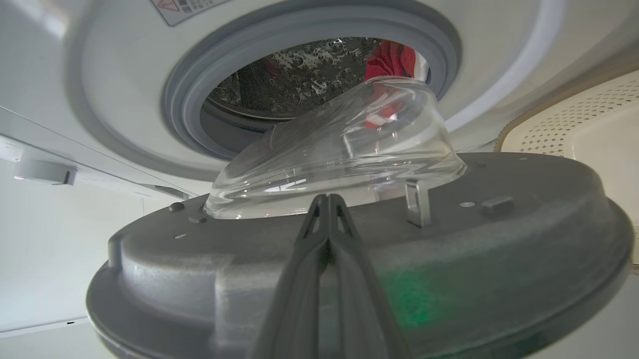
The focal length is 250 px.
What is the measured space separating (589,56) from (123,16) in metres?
0.374

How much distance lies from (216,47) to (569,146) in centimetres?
51.0

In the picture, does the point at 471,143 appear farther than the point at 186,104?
Yes

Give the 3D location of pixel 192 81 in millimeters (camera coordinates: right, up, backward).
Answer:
(-102, 94, -195)

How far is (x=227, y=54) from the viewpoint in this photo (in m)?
0.172

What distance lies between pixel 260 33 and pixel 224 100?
0.225 metres

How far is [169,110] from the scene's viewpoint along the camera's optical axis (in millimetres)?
227

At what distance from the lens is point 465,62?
0.231m

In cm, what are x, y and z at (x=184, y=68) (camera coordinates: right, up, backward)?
(-10.0, 9.7, -18.0)

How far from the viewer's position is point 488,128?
1.289 ft

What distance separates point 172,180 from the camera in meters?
0.410

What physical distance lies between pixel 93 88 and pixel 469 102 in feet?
1.285

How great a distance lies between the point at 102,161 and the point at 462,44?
1.331 ft

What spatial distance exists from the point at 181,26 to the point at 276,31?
0.059m

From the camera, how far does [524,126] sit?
35.7 centimetres

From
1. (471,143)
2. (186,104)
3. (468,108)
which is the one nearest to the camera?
(186,104)

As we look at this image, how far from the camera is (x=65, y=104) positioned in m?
0.182

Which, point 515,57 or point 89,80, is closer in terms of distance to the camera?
point 89,80

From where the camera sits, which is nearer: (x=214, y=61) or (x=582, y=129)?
(x=214, y=61)

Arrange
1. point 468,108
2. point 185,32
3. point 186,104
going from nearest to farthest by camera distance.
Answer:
point 185,32, point 186,104, point 468,108

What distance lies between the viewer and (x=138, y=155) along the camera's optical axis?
0.986 feet

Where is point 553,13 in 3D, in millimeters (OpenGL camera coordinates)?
(174, 138, -172)

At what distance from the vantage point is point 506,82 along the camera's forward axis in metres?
0.269
